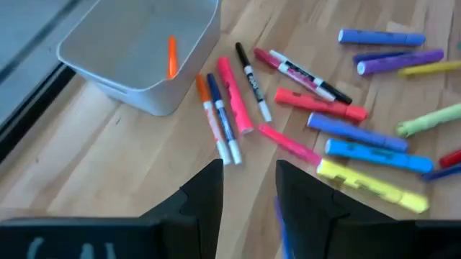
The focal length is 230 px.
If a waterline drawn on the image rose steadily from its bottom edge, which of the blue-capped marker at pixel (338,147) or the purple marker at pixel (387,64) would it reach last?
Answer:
The purple marker.
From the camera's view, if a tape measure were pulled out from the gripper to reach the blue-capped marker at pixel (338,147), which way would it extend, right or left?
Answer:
Right.
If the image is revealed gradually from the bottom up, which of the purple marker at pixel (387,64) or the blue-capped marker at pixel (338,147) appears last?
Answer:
The purple marker.
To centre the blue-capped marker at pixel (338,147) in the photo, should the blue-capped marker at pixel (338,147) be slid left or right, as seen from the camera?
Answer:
Left.
